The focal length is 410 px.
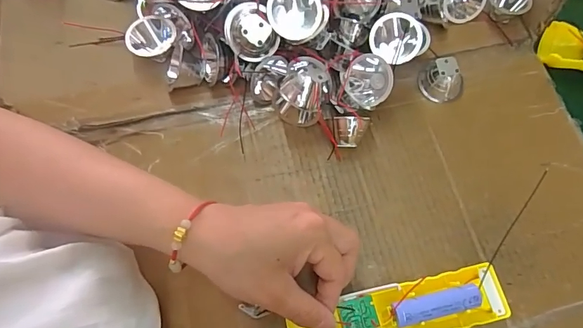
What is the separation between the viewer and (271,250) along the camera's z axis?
0.799 ft

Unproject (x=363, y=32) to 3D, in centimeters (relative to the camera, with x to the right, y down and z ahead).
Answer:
(6.3, -11.5, 36.0)

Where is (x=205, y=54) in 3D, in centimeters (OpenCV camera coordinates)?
(-7.3, -9.4, 37.3)

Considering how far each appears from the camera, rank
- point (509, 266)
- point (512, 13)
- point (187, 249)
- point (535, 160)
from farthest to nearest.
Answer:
1. point (512, 13)
2. point (535, 160)
3. point (509, 266)
4. point (187, 249)

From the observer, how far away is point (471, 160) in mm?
351

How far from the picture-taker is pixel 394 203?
0.34 meters

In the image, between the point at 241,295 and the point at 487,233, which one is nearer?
the point at 241,295

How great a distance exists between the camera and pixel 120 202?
0.829 feet

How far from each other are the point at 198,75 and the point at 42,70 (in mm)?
134

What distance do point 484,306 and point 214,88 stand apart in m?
0.29

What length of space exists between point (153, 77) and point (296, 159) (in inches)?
5.83

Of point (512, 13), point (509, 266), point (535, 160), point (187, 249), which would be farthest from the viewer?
point (512, 13)

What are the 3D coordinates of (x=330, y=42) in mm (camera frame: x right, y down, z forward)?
(35, -105, 361)

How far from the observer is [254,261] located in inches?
9.46

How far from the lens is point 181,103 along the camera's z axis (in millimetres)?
378

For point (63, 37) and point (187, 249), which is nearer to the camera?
point (187, 249)

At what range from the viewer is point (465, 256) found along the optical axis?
314 mm

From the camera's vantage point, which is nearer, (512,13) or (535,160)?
(535,160)

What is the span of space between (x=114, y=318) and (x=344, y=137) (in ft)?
0.70

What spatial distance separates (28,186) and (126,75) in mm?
152

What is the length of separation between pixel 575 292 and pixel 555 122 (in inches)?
6.05

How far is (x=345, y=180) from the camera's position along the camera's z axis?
351 mm

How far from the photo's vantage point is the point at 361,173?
354 mm
